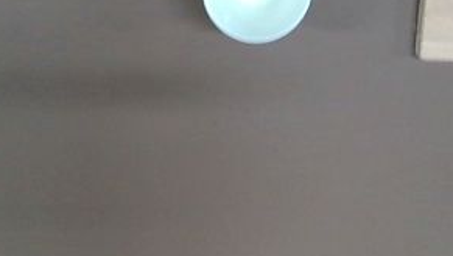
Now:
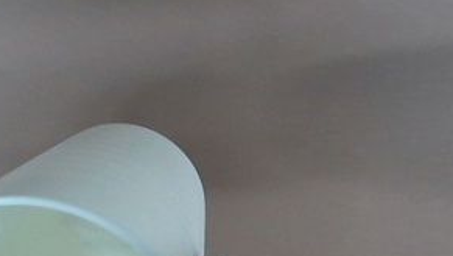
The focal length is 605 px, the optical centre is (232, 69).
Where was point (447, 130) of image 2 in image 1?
out of view
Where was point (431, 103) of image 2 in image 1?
out of view
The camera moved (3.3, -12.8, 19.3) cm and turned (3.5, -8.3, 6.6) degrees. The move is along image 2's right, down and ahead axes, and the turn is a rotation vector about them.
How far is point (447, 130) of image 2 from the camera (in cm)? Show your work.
Match in image 1: out of view, so can't triangulate
Depth ≈ 28.1 cm
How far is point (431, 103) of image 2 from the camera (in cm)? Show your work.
Match in image 1: out of view, so can't triangulate
Depth ≈ 27.9 cm
